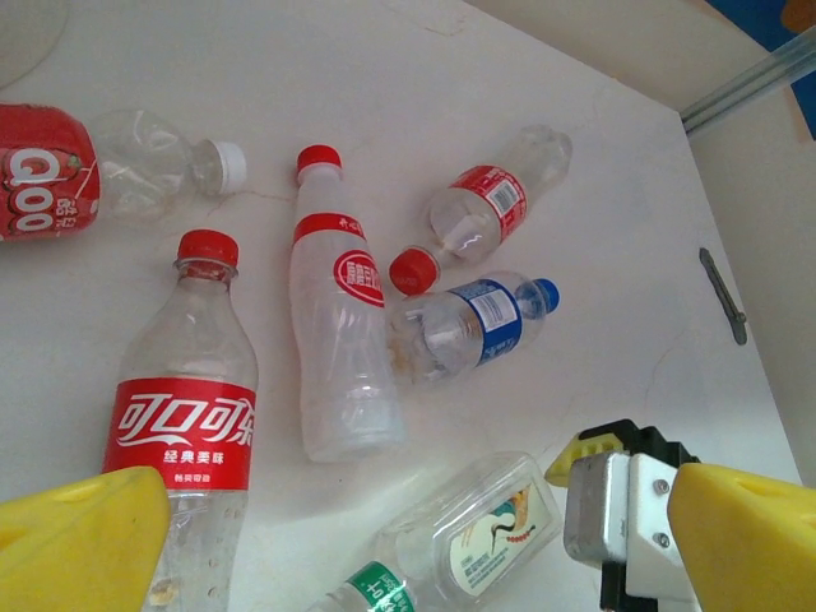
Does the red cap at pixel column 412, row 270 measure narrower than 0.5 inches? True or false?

False.

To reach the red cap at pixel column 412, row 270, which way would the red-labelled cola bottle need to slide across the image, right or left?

Right.

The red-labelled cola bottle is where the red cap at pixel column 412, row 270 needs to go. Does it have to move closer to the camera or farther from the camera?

Closer.

